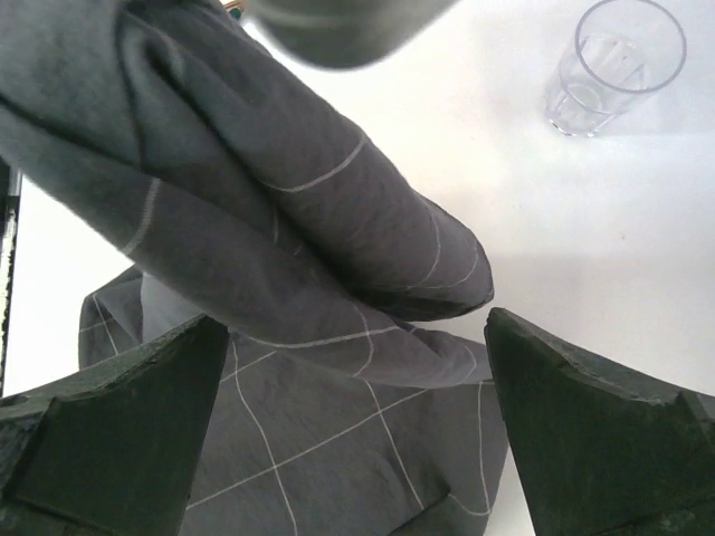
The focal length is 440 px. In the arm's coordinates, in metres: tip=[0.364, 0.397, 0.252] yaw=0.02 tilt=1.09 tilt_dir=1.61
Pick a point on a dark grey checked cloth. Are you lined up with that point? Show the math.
Dark grey checked cloth: pixel (269, 222)
Where the gripper would land, going straight down: (355, 317)
Offset right in the image ≈ -0.020 m
Offset up in the image ≈ 0.019 m
Image right, in the arm's axes = (cos(yaw), sin(yaw)) = (cos(0.02), sin(0.02)) = (1.000, 0.020)
Image up, in the arm's axes = (-sin(yaw), cos(yaw)) = (-0.020, 1.000)
Move = offset right * image right + offset up * image up = -0.020 * (1.000, 0.020) + 0.019 * (-0.020, 1.000) = (-0.020, 0.019) m
Goal = tip + move = (0.364, 0.397) + (-0.020, 0.019) = (0.344, 0.416) m
Distance to move = sqrt((-0.020)^2 + 0.019^2) = 0.028 m
Lined up (within 0.02 m)? 0.028 >= 0.02, so no
